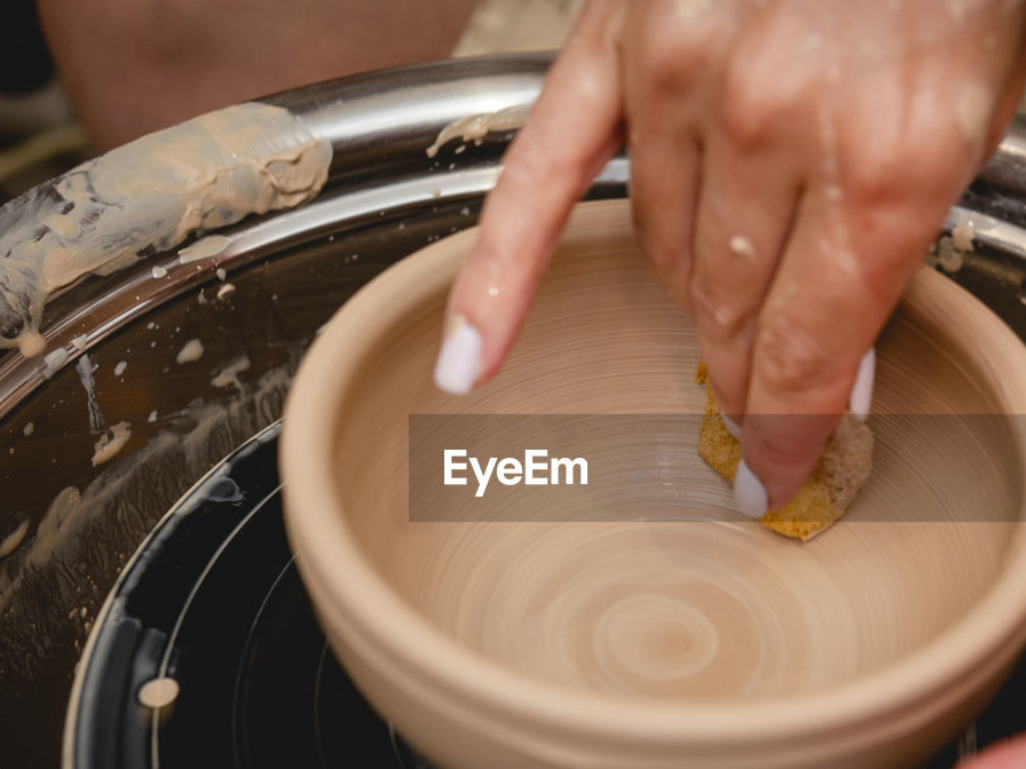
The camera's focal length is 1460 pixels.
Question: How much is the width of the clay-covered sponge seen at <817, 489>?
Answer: Best guess: 42 mm.

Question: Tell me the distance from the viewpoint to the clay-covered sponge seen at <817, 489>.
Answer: Approximately 362 mm.

